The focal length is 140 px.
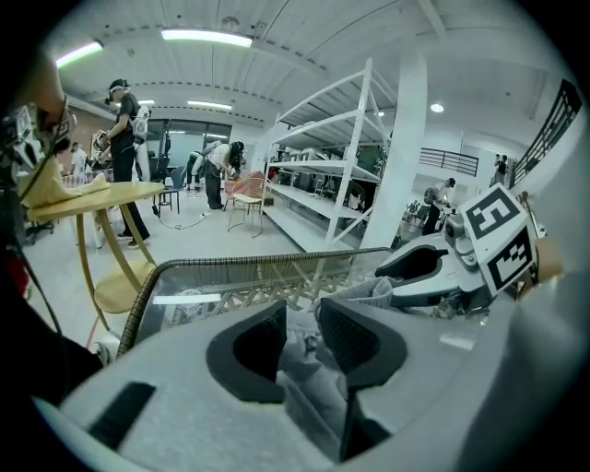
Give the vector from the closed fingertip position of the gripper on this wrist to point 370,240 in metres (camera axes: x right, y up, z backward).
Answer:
(0.704, -0.021, -1.189)

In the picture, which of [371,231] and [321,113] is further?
[321,113]

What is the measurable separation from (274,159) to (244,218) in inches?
149.93

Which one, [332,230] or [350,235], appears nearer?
[332,230]

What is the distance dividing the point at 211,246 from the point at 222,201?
2134mm

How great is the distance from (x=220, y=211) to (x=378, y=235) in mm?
2607

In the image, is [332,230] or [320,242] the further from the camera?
[320,242]

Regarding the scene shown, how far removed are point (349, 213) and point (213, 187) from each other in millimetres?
2568

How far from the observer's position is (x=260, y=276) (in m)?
0.23

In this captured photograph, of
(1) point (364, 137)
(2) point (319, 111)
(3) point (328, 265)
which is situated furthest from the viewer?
(2) point (319, 111)

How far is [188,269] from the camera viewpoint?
0.18m

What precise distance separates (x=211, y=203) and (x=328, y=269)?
296.9 centimetres

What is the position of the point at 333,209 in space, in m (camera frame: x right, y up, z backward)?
(0.347, 0.232, -1.368)

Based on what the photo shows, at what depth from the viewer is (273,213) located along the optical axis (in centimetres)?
247.7

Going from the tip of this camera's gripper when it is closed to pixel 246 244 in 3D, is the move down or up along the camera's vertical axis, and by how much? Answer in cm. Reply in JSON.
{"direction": "down", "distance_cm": 8.9}

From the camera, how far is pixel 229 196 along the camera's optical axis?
8.186 ft

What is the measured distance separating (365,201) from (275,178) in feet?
14.35

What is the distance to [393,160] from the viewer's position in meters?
1.03

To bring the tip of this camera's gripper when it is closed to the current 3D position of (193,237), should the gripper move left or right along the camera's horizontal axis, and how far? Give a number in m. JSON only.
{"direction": "left", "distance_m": 1.274}

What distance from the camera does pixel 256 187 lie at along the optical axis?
2606 millimetres

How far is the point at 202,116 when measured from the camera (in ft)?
10.37

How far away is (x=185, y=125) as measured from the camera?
10.358 ft

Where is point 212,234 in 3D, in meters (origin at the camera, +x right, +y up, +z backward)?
(-1.101, -0.025, -1.612)

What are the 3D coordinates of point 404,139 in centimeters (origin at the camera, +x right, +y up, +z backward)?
(93.0, 82.3, -91.5)

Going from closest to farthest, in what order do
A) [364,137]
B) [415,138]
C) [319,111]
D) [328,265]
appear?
1. [328,265]
2. [415,138]
3. [364,137]
4. [319,111]

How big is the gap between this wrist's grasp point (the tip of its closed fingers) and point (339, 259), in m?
0.24

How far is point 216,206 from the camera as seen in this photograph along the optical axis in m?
2.58
